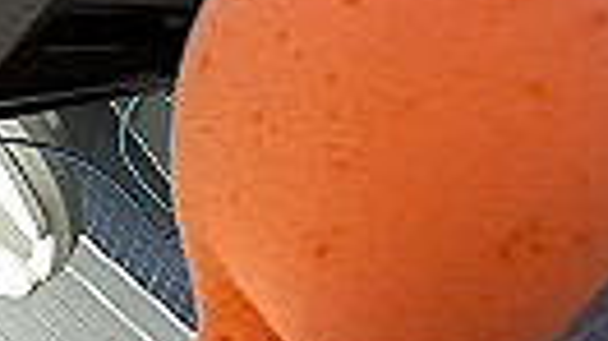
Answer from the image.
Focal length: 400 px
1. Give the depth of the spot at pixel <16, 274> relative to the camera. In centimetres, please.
62.7
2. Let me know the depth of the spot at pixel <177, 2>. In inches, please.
9.9
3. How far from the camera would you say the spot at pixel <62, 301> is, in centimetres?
94.4
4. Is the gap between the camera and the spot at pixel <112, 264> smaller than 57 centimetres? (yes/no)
no
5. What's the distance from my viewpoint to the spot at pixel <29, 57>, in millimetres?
173
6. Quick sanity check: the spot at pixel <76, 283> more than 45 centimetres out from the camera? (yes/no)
yes
